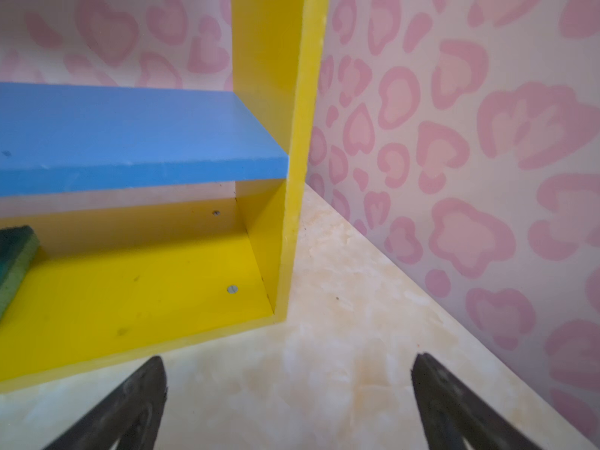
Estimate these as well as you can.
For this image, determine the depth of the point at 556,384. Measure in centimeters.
24.0 centimeters
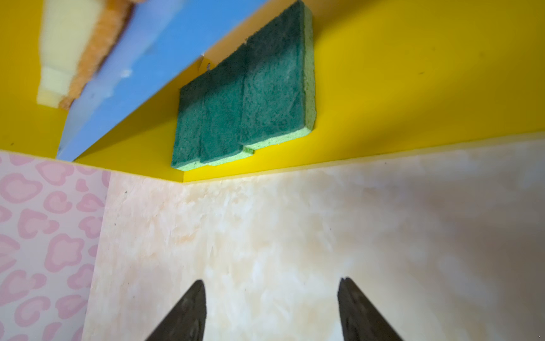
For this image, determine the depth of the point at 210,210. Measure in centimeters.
27.0 centimeters
